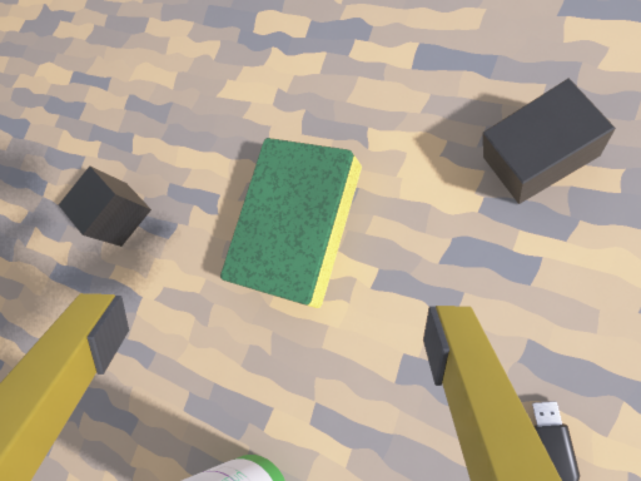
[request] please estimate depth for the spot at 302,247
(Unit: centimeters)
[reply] 29.4
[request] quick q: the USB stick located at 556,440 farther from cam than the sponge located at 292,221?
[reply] Nope
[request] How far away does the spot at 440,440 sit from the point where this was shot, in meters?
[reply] 0.265
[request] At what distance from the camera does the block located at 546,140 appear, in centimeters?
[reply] 24.6
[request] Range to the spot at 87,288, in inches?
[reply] 15.1
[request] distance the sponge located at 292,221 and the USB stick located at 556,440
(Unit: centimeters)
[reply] 19.4
